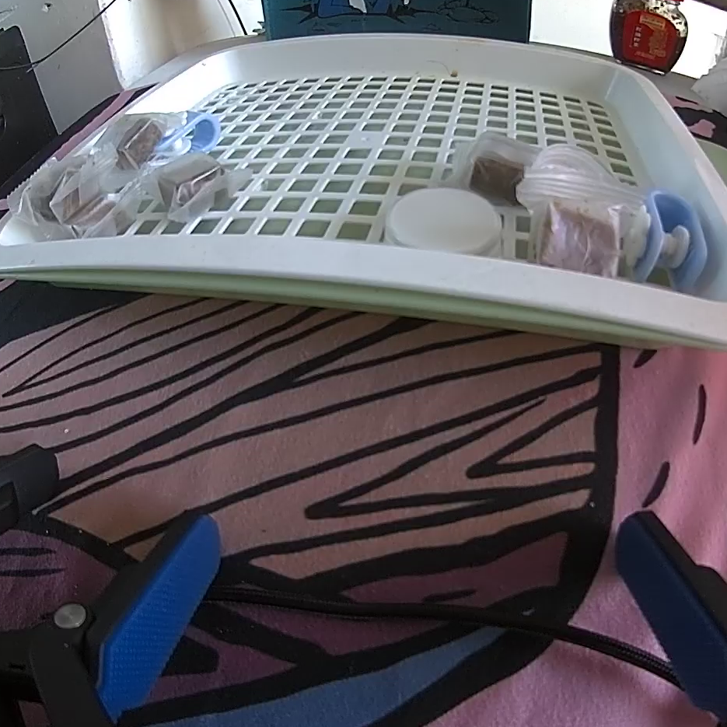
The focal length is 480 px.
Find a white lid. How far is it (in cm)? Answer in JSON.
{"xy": [456, 221], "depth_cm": 14.9}
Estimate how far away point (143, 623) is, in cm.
6.7
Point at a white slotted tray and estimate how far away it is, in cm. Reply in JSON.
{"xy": [335, 123], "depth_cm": 22.8}
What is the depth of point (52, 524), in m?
0.110
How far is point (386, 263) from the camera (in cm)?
11.6
